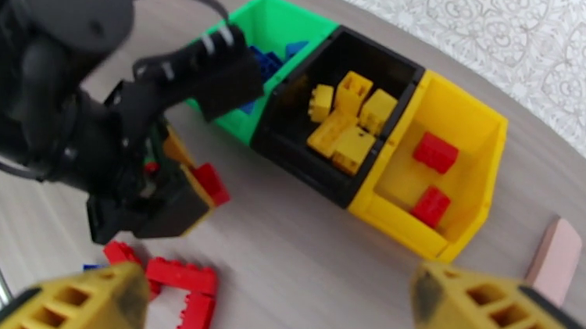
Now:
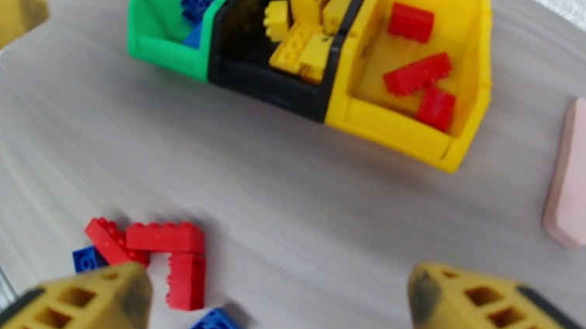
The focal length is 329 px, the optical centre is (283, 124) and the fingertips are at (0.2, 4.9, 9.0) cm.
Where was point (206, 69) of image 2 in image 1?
[252, 135]
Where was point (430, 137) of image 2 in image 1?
[431, 238]
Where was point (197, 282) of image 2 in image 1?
[207, 320]
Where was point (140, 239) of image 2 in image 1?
[161, 273]
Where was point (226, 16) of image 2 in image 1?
[282, 92]
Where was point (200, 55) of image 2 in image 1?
[249, 120]
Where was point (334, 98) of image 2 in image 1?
[362, 191]
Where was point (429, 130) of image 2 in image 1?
[431, 232]
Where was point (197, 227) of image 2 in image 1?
[214, 273]
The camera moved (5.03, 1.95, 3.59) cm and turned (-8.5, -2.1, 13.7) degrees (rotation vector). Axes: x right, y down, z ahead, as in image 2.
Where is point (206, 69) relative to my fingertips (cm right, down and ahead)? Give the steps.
Match in image 1: (252, 135)
Lens distortion: small
With the camera's turn undone = (252, 135) rotated by (8.5, 2.1, -13.7) degrees = (262, 92)
Disparity in x = 262 - 206 = 56 px
Pixels from centre = 262 - 283 = -21 px
Depth = (focal length * move right - pixels from centre * move ahead) / disparity = (329 * 5.03 - (-21) * 3.59) / 56 = (1654.87 - (-75.39)) / 56 = 1730.26 / 56 = 30.9 cm
Right of the camera ~ -7.5 cm
Down from the camera ~ -5.3 cm
Offset = (right, down, depth) - fingertips = (-7.5, -5.3, 30.9) - (0.2, 4.9, 9.0) = (-7.7, -10.2, 21.9) cm
Between the fingers? no
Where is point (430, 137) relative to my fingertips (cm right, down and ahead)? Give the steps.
Match in image 1: (431, 238)
Lens distortion: too large to triangulate
Depth by eye ~ 23.9 cm
Right of the camera ~ 11.6 cm
Down from the camera ~ 1.0 cm
Offset = (right, down, depth) - fingertips = (11.6, 1.0, 23.9) - (0.2, 4.9, 9.0) = (11.4, -3.9, 14.9) cm
Between the fingers? no
